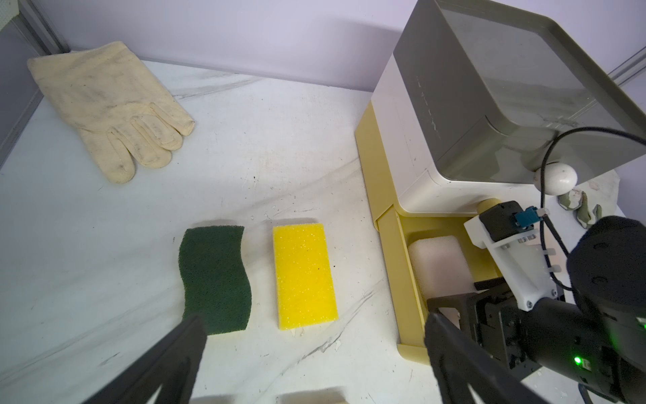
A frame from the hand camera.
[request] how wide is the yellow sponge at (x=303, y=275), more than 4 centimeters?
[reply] Yes.
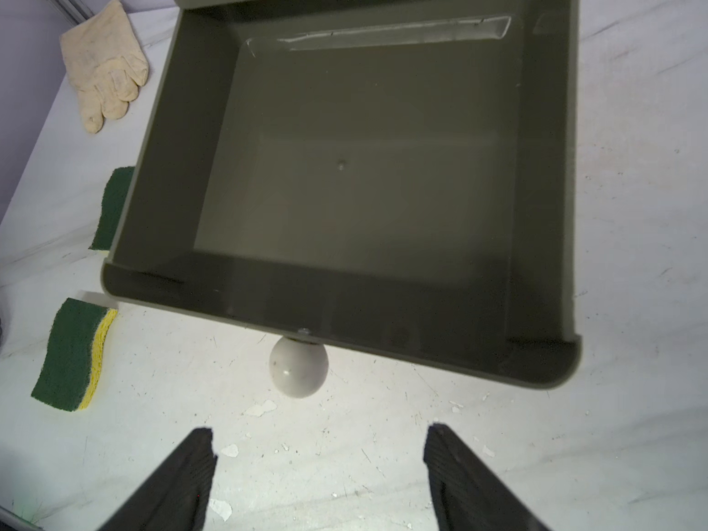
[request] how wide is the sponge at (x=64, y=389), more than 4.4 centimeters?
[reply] Yes.
